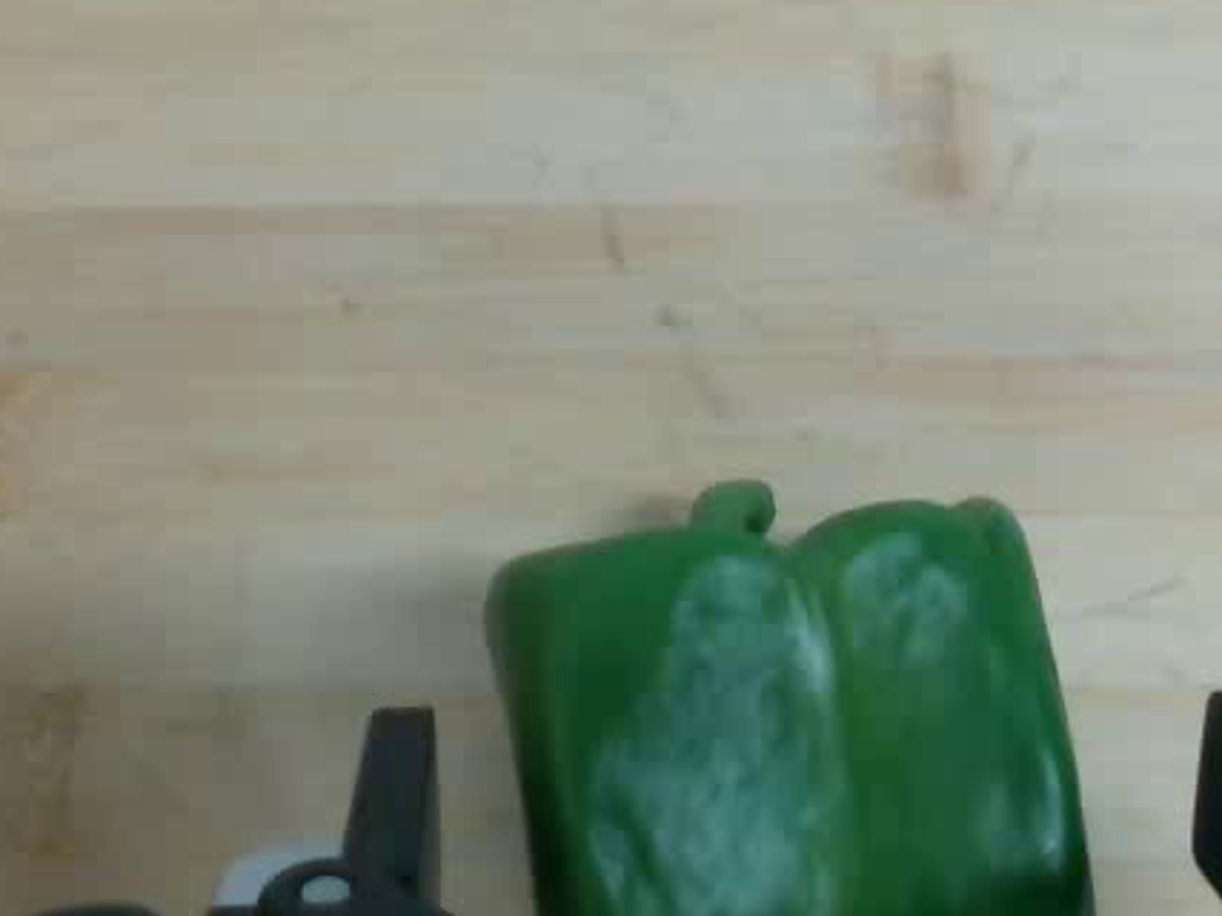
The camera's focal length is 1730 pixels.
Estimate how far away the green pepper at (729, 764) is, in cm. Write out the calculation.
True size ≈ 5.9 cm
Edges: (521, 786), (1065, 731)
Size in the image = √((1065 - 521)² + (786 - 731)²) = 547 px
Depth = focal length × true size / size in the image = 1730 × 5.9 / 547 = 18.7 cm
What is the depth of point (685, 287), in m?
0.255
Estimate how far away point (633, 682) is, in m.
0.183
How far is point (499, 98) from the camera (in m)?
0.264
